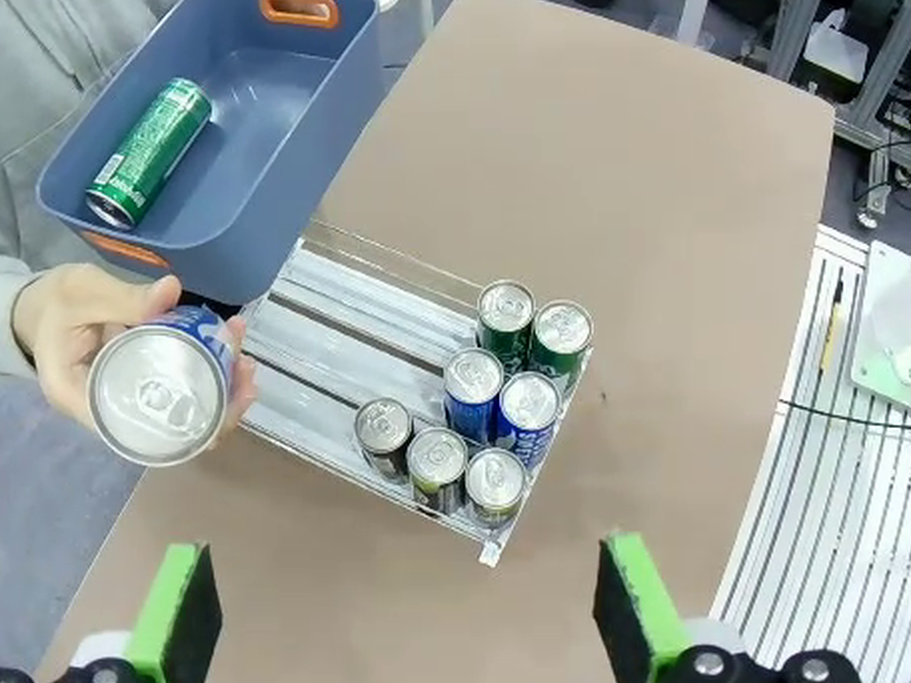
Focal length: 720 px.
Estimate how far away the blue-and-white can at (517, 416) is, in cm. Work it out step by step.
Real span ≈ 4.9 cm
Opposite edges: (497, 412), (554, 425)
Span in pixels = √((554 - 497)² + (425 - 412)²) = 58 px
Distance = focal length × real span / span in pixels = 720 × 4.9 / 58 = 60.8 cm
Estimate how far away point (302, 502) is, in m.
0.72
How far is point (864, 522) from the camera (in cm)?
77.1
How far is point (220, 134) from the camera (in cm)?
61.5
